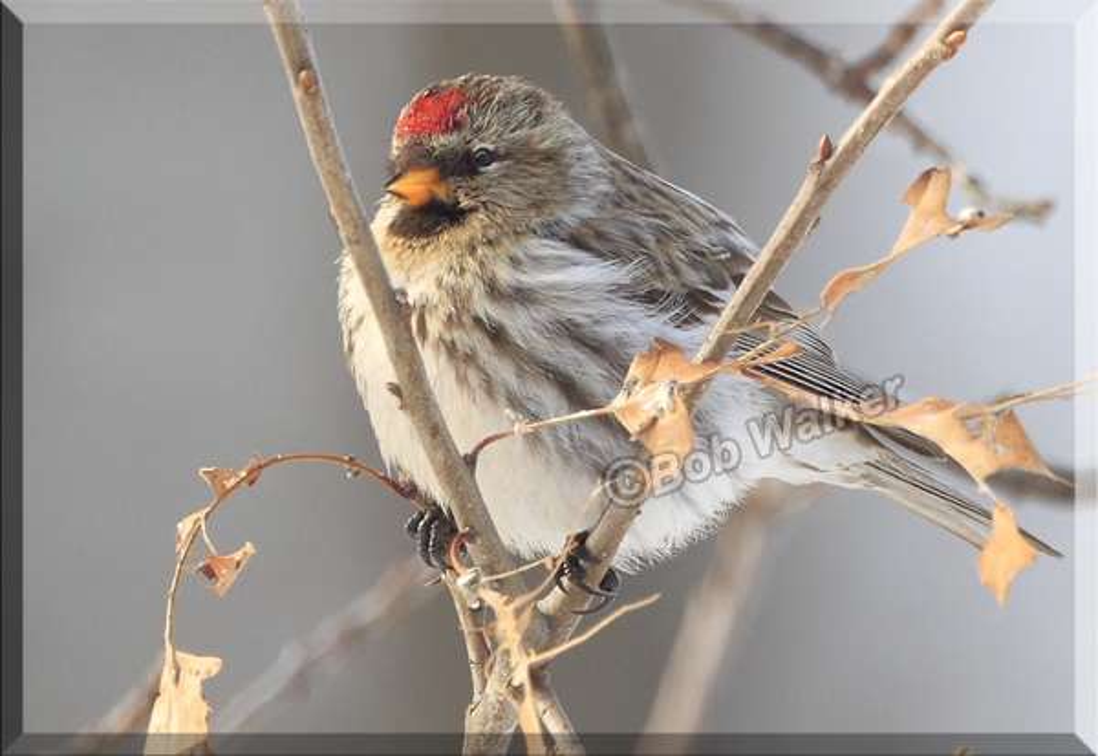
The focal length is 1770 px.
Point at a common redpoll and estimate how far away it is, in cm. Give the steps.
Pixel: (577, 323)
Opposite edges: (390, 185), (1049, 548)
Span in the image = √((1049 - 390)² + (548 - 185)²) = 752 px
Physical span ≈ 11.5 cm
Distance from the camera = focal length × physical span / span in the image = 1770 × 11.5 / 752 = 27.1 cm
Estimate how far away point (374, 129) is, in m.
0.291
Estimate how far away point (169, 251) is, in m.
0.297
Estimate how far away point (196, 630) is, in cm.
29.2
